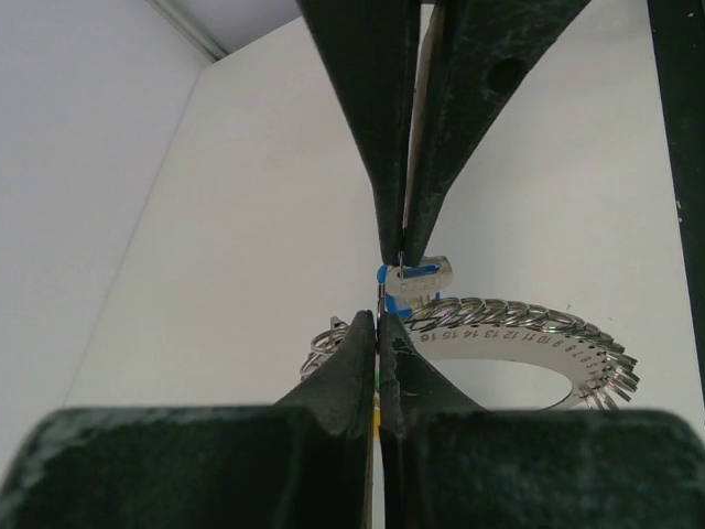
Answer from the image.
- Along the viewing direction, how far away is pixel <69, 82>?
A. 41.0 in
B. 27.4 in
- B. 27.4 in
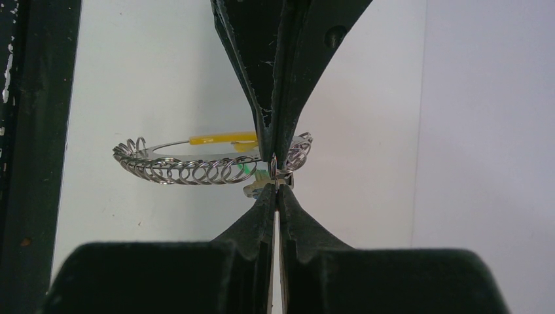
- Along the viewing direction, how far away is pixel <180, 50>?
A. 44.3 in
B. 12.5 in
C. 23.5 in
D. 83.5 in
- B. 12.5 in
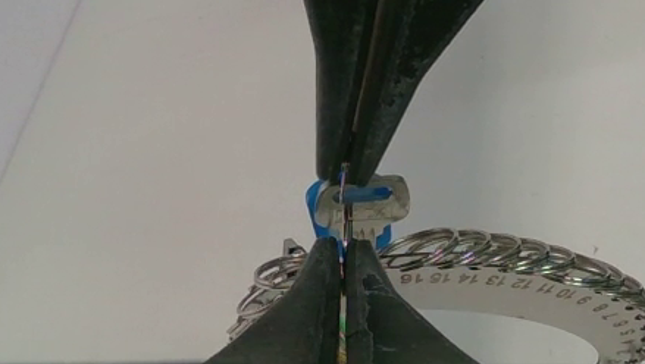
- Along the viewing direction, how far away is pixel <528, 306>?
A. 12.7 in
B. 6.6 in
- B. 6.6 in
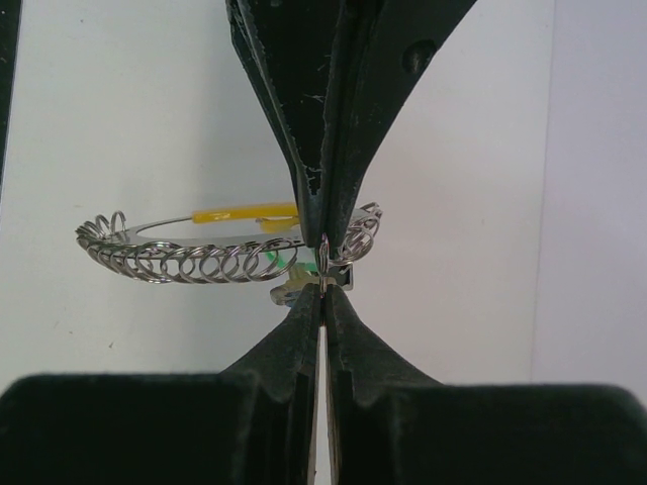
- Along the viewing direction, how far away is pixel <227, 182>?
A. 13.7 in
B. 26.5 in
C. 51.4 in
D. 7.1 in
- A. 13.7 in
